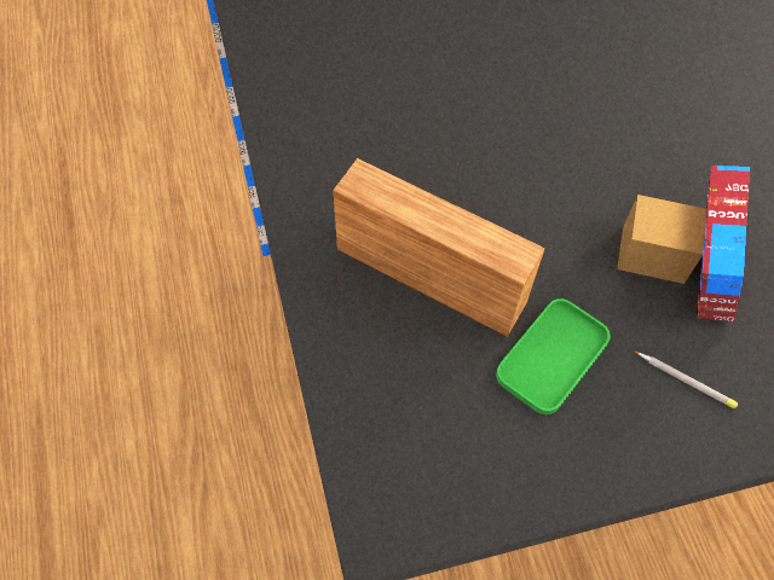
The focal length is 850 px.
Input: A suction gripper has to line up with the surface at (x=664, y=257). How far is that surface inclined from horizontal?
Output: 90°
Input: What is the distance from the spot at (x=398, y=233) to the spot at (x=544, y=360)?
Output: 21.1 centimetres
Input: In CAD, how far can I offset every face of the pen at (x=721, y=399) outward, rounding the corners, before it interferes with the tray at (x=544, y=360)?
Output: 3.0 centimetres
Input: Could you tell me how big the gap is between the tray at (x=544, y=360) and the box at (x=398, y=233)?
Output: 1.4 centimetres
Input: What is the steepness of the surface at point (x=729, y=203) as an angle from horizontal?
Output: 15°
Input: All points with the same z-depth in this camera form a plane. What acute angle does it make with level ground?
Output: 29°
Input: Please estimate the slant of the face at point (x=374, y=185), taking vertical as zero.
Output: 90°
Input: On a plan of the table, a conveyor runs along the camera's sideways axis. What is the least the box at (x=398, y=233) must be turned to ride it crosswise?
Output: 61°
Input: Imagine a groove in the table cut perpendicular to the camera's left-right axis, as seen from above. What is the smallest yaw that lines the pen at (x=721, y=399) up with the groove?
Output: 59°
